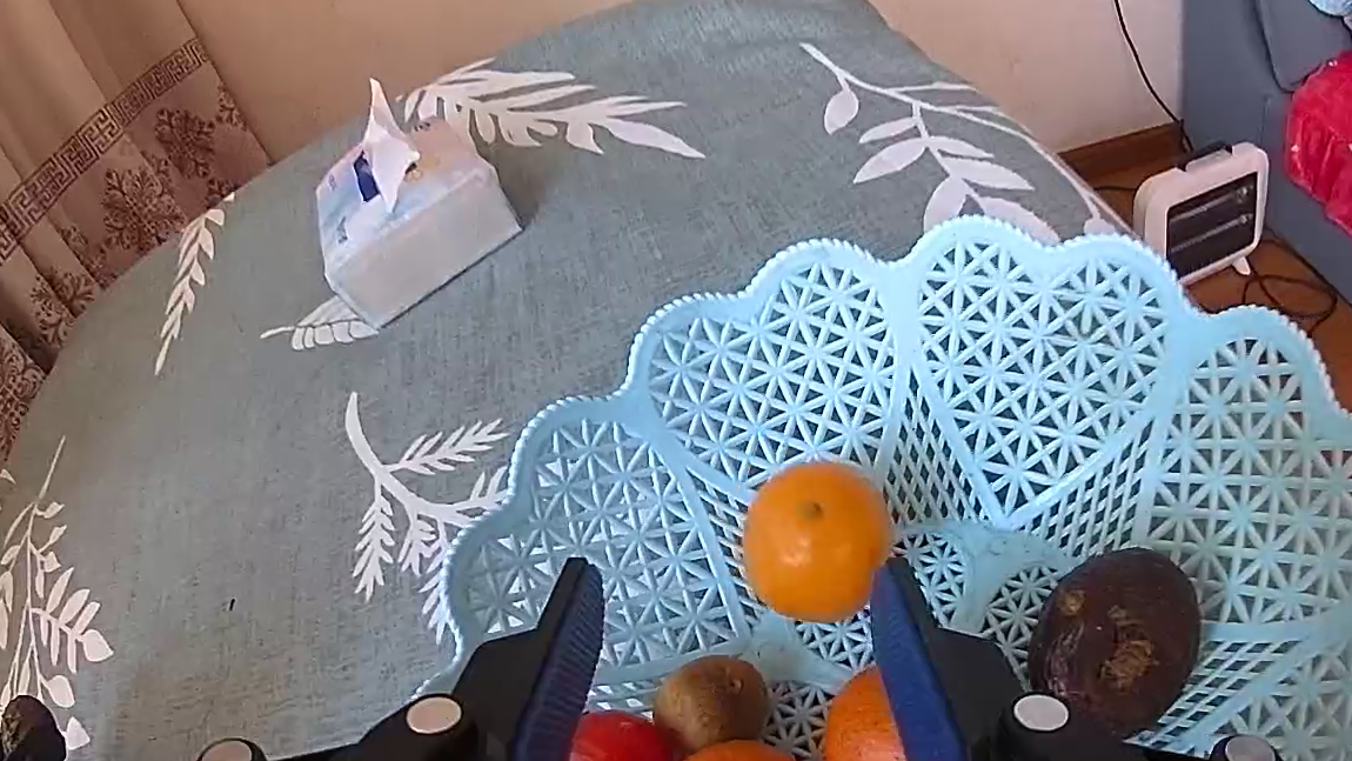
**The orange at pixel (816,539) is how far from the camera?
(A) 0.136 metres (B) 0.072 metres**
(A) 0.136 metres

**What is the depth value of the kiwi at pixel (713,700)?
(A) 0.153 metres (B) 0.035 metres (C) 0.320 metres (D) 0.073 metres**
(A) 0.153 metres

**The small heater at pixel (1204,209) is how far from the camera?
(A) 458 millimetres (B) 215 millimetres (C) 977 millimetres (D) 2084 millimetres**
(C) 977 millimetres

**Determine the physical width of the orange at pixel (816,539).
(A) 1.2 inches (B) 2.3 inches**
(A) 1.2 inches

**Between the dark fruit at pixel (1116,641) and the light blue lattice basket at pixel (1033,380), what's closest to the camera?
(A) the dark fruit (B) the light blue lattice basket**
(A) the dark fruit

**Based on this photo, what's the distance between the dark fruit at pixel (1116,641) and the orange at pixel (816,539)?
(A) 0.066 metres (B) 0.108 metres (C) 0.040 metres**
(A) 0.066 metres

